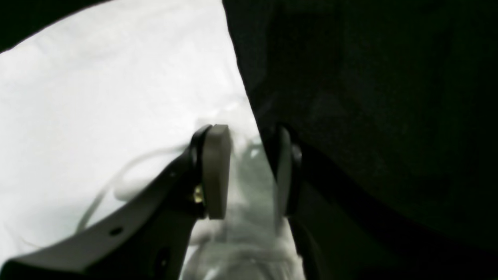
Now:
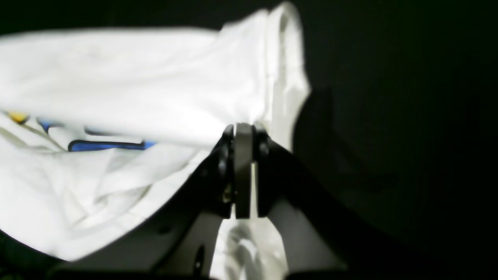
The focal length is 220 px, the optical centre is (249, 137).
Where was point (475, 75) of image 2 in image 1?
out of view
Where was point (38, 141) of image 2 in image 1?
out of view
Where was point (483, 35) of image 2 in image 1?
out of view
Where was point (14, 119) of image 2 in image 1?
out of view
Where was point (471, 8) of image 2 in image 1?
out of view
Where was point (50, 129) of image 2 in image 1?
out of view
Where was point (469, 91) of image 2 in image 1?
out of view
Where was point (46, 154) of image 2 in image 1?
out of view
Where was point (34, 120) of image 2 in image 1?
out of view
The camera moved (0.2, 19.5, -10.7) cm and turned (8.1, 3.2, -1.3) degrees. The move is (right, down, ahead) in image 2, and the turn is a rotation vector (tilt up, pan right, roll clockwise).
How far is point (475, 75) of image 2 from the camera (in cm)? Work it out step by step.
Match in image 1: out of view, so can't triangulate
Depth ≈ 22.4 cm
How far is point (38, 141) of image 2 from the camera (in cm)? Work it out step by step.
Match in image 1: out of view, so can't triangulate
Depth ≈ 16.7 cm
